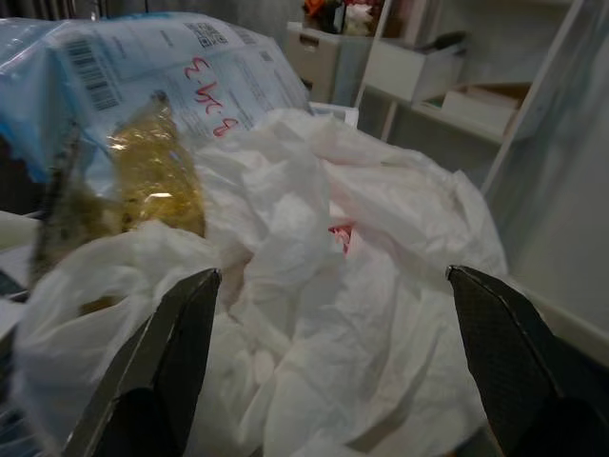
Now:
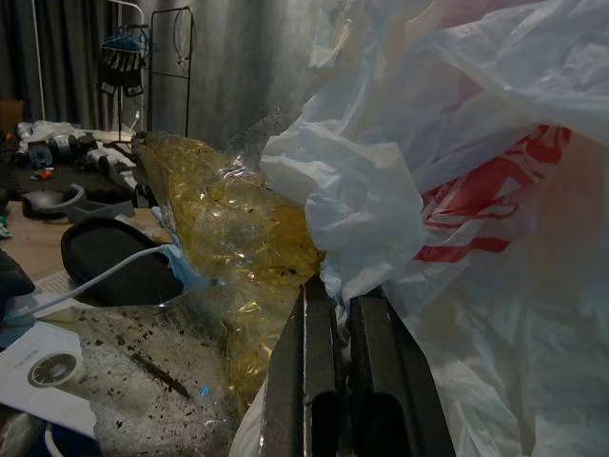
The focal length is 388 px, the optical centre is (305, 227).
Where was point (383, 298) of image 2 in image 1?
on the gripper
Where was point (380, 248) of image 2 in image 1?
moved
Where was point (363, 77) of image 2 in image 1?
moved
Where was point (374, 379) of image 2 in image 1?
on the gripper
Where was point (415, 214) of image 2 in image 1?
moved
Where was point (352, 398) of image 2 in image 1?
on the gripper
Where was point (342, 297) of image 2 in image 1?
moved
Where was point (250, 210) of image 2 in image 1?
moved
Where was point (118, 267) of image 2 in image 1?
out of view
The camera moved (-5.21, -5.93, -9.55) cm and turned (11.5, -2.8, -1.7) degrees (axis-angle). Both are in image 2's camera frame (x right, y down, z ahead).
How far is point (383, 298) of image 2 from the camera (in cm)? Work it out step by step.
Match in image 1: it moves with the camera, so can't triangulate
Estimated depth ≈ 8.4 cm
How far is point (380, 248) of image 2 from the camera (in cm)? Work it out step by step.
Match in image 1: it moved, so can't triangulate
Estimated depth ≈ 8.6 cm
